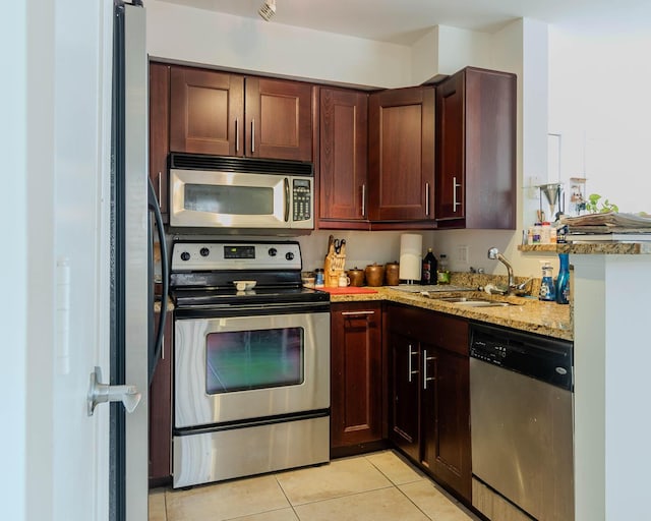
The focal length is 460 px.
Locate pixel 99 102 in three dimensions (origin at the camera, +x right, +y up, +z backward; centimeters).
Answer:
(-38, 26, -76)

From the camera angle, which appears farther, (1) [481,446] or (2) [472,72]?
(2) [472,72]

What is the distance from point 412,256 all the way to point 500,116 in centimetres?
105

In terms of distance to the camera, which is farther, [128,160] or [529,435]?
[529,435]

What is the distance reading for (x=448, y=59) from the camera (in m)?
2.86

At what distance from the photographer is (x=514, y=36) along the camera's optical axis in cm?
278

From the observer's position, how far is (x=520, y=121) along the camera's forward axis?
2711 millimetres

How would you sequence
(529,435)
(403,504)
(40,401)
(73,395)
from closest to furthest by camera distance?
1. (40,401)
2. (73,395)
3. (529,435)
4. (403,504)

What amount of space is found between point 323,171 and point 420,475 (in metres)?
1.85

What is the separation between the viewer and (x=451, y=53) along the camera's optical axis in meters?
2.87

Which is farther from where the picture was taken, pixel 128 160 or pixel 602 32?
pixel 602 32

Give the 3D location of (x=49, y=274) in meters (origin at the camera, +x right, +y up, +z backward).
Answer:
(-0.22, -0.01, -0.37)

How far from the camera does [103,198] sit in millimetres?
837

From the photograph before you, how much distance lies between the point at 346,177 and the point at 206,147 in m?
0.89

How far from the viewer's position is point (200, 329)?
2.33 m

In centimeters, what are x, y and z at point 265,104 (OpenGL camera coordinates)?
(-36, 94, -276)

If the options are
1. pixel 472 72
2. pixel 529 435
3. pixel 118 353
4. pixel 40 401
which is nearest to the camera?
pixel 40 401

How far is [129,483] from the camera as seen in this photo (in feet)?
3.74

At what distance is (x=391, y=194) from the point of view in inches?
116

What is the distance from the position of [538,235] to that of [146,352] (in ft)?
7.28

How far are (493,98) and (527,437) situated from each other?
186cm

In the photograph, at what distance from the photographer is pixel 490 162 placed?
267 cm

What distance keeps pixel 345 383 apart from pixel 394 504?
0.69 meters
